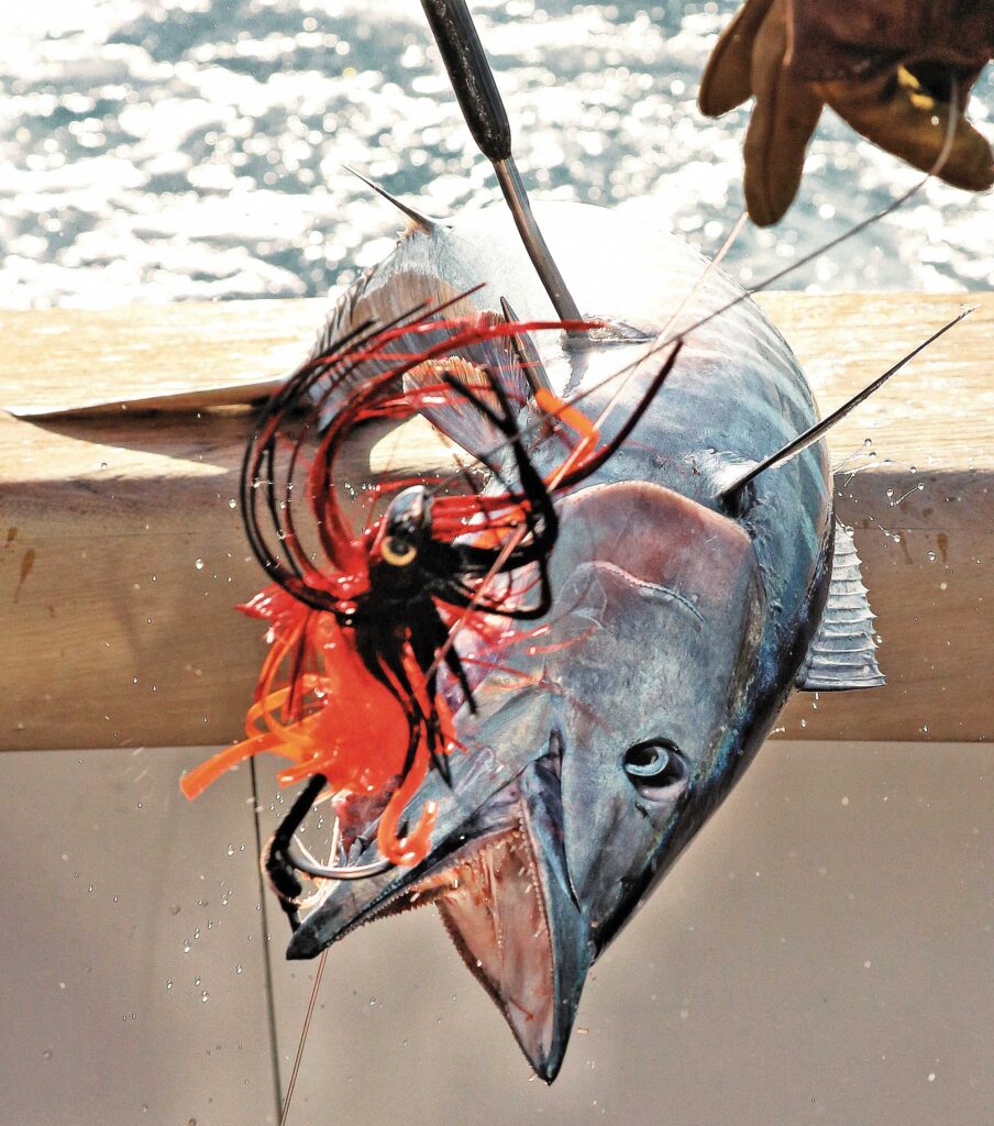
The 3D distance between the fish near (618,615) and the fishing lure near (393,569) comes to 14.9 cm.
Measured from the camera, the fish near (618,615) is 99.4 cm away.
The image puts the fishing lure near (393,569) at a depth of 88.7 cm.
